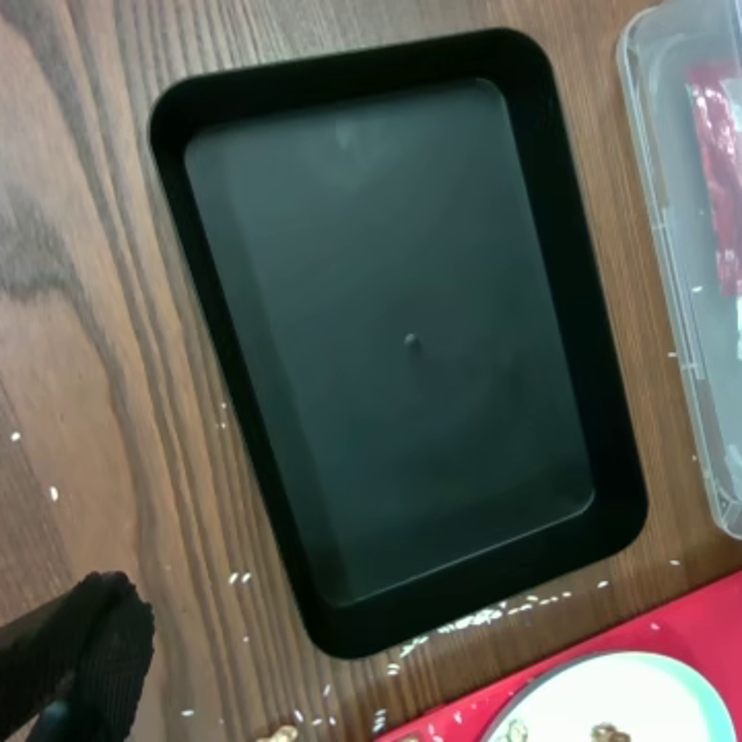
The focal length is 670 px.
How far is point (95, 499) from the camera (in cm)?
31.3
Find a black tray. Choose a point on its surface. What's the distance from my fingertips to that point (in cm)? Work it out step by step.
Where the fingertips would meet: pixel (462, 609), depth ≈ 9.5 cm
Black tray: pixel (369, 178), depth ≈ 33.9 cm
Forward = object depth − fingertip depth = 33.9 − 9.5 = 24.4 cm
Right of the fingertips ≈ -4.9 cm
Down from the fingertips ≈ -13.2 cm
Distance = √(forward² + right² + down²) = √(24.4² + (-4.9)² + (-13.2)²) = 28.2 cm
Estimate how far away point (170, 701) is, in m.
0.330
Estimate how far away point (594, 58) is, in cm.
37.2
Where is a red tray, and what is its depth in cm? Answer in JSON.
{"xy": [718, 629], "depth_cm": 42.6}
